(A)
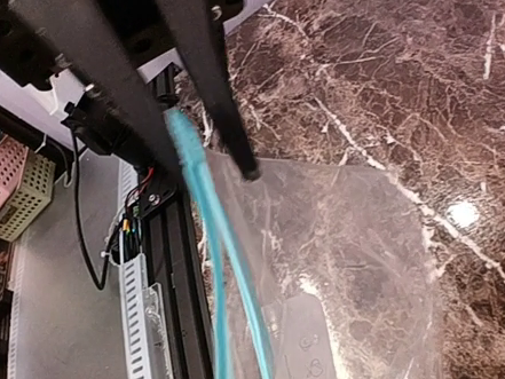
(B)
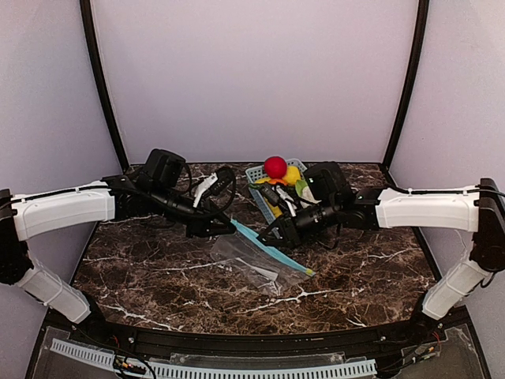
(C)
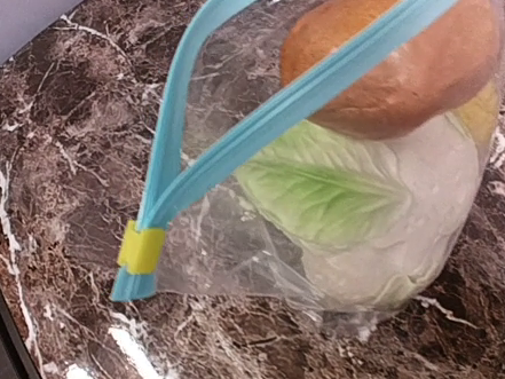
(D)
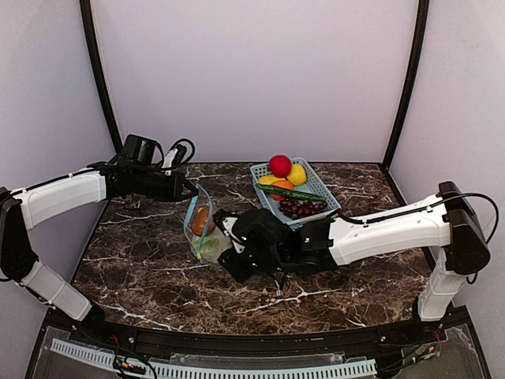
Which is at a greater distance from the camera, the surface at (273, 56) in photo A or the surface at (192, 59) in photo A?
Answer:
the surface at (273, 56) in photo A
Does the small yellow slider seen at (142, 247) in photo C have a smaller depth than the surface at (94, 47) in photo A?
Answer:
nope
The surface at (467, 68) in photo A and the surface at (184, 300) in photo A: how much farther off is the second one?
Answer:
0.079 metres
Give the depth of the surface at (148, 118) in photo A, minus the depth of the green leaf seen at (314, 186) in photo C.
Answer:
-0.059 metres
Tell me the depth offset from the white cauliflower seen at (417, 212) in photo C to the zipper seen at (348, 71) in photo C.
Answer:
-0.060 metres
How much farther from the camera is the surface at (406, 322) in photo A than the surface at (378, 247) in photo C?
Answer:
0.084 metres
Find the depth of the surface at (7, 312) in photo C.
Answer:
0.258 metres
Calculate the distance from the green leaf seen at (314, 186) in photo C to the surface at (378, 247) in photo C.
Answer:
0.041 metres
